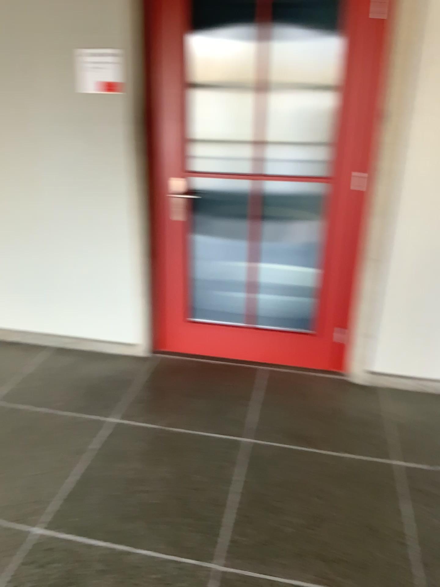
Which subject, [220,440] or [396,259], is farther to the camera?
[396,259]

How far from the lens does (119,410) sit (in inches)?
98.2

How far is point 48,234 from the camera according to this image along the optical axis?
294 centimetres

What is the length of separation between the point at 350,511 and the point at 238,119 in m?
1.90

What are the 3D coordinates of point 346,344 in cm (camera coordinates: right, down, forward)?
(72, 30, 285)

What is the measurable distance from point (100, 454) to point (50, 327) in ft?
4.06

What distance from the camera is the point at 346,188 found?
2539 mm

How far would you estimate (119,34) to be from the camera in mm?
2463

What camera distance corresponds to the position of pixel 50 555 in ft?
5.56

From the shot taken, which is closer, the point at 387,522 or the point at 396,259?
the point at 387,522

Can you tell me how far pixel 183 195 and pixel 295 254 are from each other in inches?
49.7

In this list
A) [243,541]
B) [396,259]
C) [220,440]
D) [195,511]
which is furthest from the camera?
[396,259]

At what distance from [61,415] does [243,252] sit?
6.46 ft

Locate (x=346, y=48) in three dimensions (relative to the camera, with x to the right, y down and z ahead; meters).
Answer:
(0.58, -1.14, 2.30)

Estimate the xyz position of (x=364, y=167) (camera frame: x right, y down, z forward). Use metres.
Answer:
(0.72, -0.63, 2.49)

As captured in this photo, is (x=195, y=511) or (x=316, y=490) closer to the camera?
(x=195, y=511)

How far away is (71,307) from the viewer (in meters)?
3.09

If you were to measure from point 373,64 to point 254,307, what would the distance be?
1863mm

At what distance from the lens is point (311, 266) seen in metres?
3.72

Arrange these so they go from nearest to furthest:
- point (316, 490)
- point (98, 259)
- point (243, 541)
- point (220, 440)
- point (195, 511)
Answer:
point (243, 541) → point (195, 511) → point (316, 490) → point (220, 440) → point (98, 259)

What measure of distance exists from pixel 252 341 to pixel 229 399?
1.46 feet

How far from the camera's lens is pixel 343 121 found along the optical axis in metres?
2.42

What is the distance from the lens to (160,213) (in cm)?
279
